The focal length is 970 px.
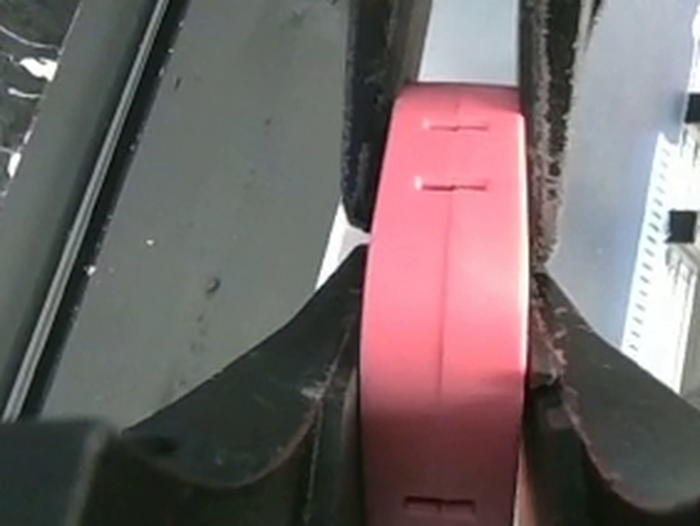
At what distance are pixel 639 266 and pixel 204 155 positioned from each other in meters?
0.444

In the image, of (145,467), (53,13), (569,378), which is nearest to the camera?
(145,467)

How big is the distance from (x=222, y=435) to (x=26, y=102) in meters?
0.310

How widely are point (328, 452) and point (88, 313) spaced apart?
0.324 m

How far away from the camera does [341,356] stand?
0.100 metres

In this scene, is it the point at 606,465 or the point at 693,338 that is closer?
the point at 606,465

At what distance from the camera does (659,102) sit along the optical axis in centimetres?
76.9

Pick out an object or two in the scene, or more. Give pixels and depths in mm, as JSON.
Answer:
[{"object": "plug", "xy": [440, 363], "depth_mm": 98}]

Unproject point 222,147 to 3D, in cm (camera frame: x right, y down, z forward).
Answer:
(-5.5, -5.1, 43.0)

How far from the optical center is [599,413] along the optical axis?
0.277 ft

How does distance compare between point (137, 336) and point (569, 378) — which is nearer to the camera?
point (569, 378)

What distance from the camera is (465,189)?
11.0cm

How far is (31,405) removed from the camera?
37.8cm

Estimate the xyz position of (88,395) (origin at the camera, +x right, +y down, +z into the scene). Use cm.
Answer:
(-9.9, 4.9, 39.2)

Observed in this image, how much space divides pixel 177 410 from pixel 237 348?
358 mm

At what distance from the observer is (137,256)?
40.3 cm

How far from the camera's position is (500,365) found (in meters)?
0.097

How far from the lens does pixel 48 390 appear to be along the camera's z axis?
0.380m
